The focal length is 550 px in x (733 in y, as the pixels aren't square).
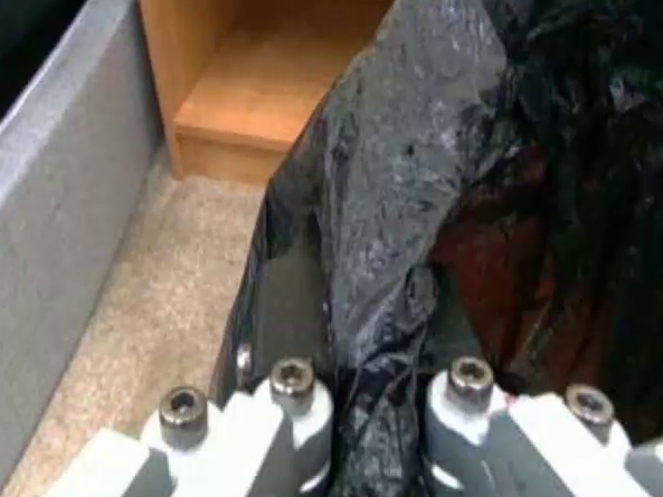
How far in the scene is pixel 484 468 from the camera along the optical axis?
9.0 centimetres

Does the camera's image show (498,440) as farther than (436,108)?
No

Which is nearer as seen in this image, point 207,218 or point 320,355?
point 320,355

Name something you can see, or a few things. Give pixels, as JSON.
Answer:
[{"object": "black bag", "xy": [542, 131]}]

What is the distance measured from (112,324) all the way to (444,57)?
21.10 inches

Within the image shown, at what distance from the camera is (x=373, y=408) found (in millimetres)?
95

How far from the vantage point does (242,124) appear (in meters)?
0.665

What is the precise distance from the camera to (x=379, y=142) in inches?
4.42

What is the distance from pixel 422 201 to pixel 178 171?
2.103ft

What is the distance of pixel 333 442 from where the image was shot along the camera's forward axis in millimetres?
95

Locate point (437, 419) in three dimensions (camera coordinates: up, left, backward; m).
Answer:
(-0.021, -0.017, -0.092)

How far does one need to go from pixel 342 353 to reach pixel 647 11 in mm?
112

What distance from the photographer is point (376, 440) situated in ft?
0.307

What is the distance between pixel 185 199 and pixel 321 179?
59.7 cm

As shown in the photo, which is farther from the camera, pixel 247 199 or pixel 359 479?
pixel 247 199

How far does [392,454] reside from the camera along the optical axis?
3.67 inches

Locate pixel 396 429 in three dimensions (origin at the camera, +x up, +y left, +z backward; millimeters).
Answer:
(-23, -11, -94)

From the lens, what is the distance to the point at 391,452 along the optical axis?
0.306 feet
